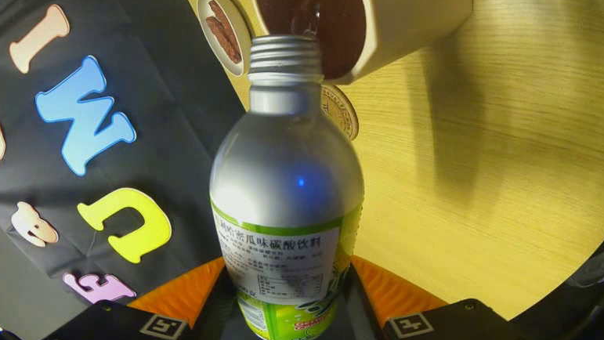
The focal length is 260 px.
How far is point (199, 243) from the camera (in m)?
0.826
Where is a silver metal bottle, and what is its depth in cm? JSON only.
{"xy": [287, 189], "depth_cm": 8.0}
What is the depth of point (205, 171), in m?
0.779
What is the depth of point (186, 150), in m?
0.745
